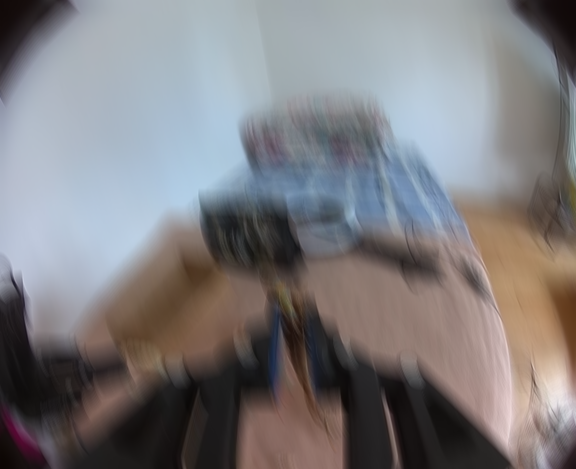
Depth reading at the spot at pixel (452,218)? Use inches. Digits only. 22.6
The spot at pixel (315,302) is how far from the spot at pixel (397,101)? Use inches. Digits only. 56.5
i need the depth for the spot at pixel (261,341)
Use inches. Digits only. 3.4
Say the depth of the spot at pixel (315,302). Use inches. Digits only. 16.1
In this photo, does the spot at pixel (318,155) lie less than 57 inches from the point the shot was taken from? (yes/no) yes
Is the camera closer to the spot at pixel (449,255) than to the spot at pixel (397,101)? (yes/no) yes
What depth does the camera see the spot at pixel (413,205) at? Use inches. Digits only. 26.4
